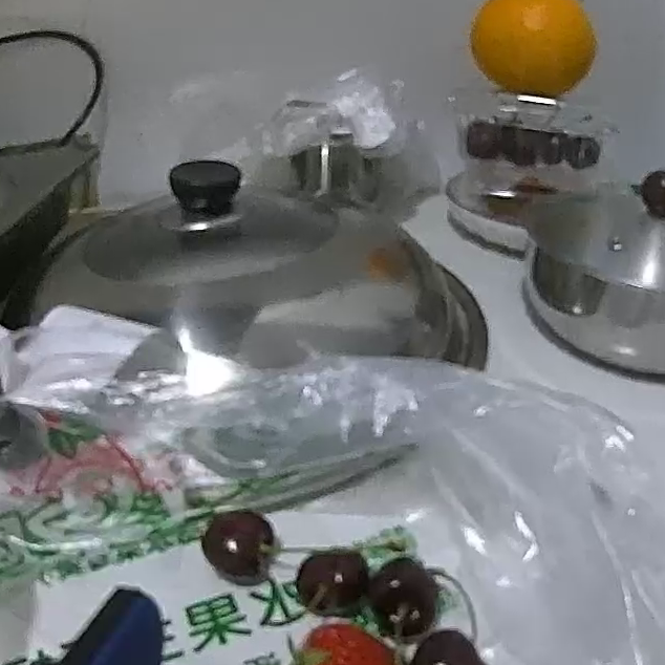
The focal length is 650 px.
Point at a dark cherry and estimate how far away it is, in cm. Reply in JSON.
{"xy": [238, 545], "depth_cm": 23.4}
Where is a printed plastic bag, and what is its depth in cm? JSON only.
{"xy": [69, 488], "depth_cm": 24.2}
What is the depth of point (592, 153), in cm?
45.0
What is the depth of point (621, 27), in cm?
52.1
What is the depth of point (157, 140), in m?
0.558
